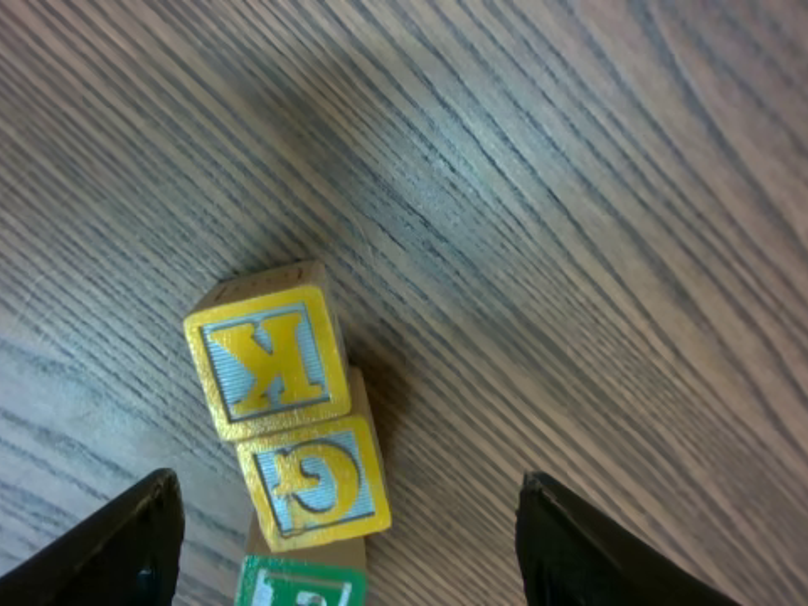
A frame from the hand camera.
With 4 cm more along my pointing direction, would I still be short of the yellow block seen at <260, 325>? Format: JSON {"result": false}
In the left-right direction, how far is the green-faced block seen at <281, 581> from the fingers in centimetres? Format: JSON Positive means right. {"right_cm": -1.5}
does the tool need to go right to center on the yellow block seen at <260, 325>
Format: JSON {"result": false}
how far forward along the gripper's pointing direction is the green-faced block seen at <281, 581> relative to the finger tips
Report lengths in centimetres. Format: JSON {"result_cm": 1.6}
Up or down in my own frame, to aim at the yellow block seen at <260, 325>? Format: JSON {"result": "up"}
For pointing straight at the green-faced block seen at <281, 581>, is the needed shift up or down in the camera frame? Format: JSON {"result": "down"}
